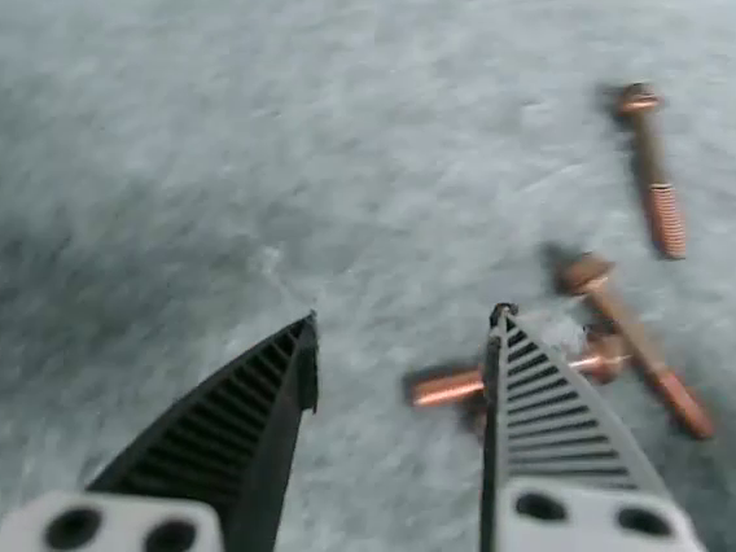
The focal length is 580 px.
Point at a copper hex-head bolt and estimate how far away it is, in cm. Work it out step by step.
Position in the image: (636, 101)
Endpoints: (633, 85), (669, 257)
Apparent size = √((669 − 633)² + (257 − 85)²) = 176 px
Actual size ≈ 7.5 cm
Depth = focal length × actual size / apparent size = 580 × 7.5 / 176 = 24.7 cm
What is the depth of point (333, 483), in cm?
17.8
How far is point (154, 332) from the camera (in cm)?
18.4
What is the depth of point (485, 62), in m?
0.255
